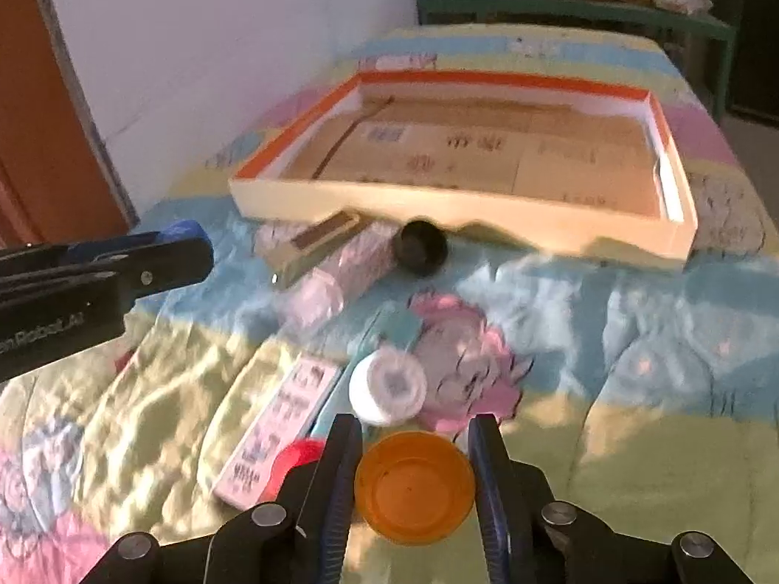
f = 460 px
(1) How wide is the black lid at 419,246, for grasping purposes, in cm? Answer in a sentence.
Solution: A gripper closing on the black lid at 419,246 needs an opening of about 3.1 centimetres.
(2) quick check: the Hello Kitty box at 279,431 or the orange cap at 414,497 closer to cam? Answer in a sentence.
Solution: Between the orange cap at 414,497 and the Hello Kitty box at 279,431, the nearer to the camera turns out to be the orange cap.
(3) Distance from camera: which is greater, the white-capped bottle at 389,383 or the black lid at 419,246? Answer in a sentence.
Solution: Of the white-capped bottle at 389,383 and the black lid at 419,246, the camera is farther from the black lid.
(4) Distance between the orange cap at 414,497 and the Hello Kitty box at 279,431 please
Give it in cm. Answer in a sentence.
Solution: The vector from the orange cap at 414,497 to the Hello Kitty box at 279,431 has a length of 9.8 centimetres.
